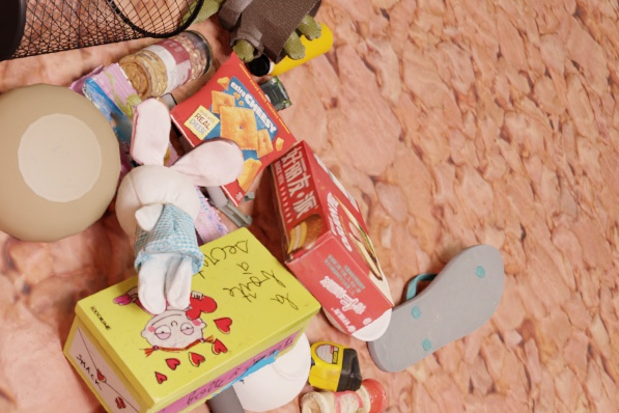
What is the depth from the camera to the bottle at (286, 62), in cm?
120.9
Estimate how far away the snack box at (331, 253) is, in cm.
104.4
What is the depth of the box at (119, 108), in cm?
98.9
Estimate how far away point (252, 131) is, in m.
1.051
